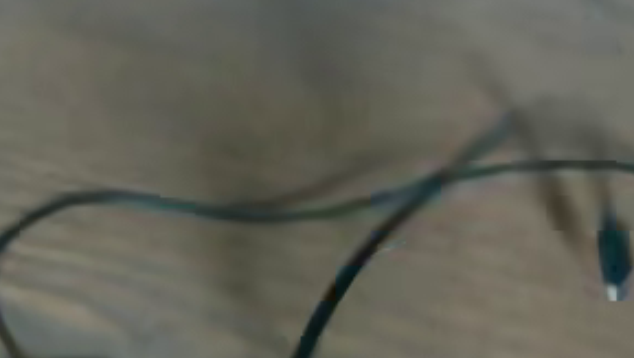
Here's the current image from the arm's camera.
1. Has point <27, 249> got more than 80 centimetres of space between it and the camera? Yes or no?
No
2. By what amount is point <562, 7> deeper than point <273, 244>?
Looks like 7.1 centimetres.
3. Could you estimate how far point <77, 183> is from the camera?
Approximately 34.0 centimetres.
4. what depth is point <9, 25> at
36.0 centimetres.
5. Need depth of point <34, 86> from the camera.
Roughly 35.1 centimetres from the viewpoint.
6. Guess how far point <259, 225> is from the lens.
It's about 34.7 centimetres away.
